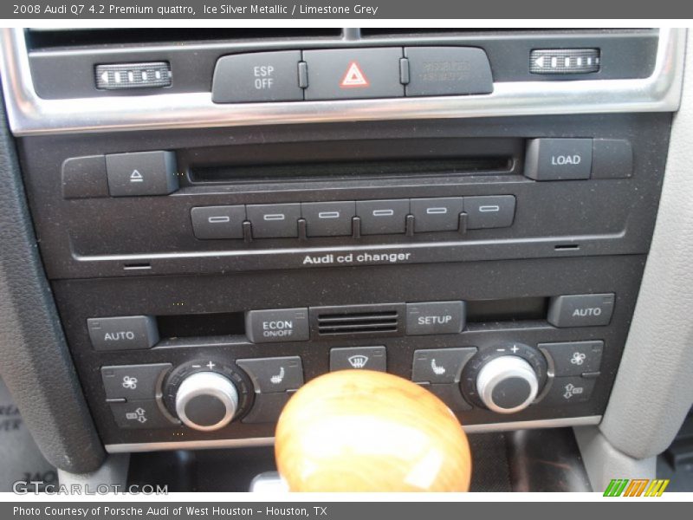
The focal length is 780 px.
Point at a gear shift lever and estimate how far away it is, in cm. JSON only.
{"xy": [370, 436], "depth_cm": 21.9}
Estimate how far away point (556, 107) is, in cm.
26.8
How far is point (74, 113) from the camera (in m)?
0.26
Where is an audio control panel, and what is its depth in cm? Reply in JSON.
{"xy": [346, 268], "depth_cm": 28.6}
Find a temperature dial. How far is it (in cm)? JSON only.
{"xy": [206, 401], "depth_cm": 29.2}
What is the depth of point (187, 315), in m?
0.30
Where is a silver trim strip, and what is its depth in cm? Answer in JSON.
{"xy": [271, 439], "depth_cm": 32.2}
